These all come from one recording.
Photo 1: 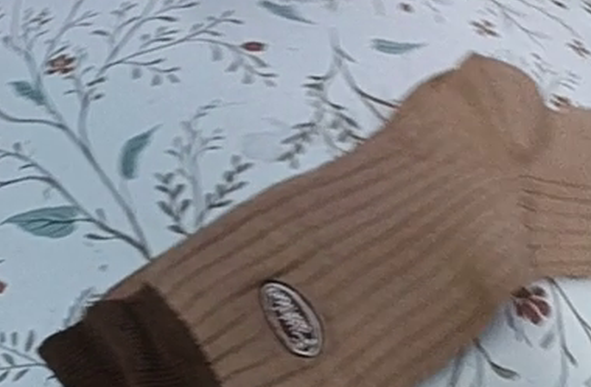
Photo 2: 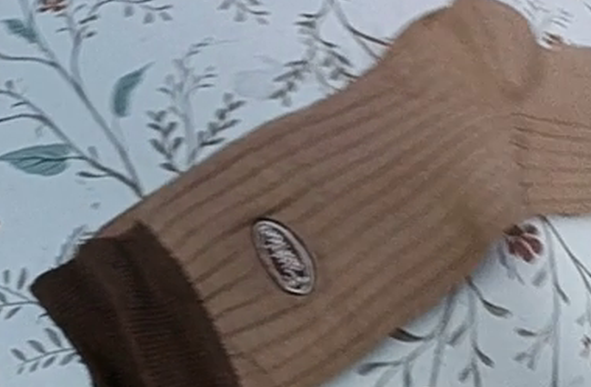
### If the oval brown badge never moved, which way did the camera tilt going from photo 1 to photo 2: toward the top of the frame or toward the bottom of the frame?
toward the bottom of the frame

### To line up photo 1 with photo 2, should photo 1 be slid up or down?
up

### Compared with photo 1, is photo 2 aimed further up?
no

